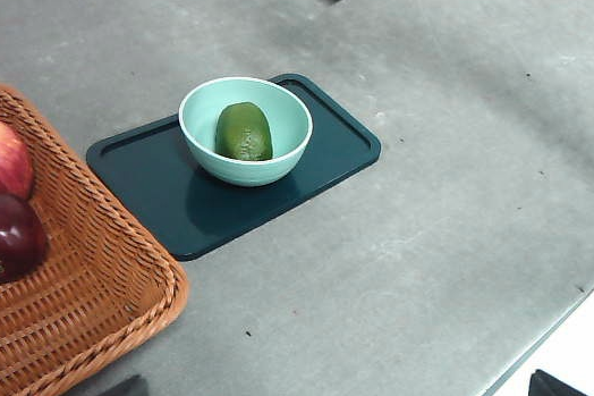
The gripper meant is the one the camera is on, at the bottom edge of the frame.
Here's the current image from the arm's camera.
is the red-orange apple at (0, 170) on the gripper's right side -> No.
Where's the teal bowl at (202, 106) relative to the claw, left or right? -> Left.
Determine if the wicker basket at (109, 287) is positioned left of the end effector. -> Yes.
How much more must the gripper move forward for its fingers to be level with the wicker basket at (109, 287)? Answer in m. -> 0.266 metres.
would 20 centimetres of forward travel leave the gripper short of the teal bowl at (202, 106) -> Yes.
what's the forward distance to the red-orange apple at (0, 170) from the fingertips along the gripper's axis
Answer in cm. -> 28.1 centimetres.
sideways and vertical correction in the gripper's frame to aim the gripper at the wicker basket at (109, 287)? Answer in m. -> 0.182 metres left / 0.088 metres down.
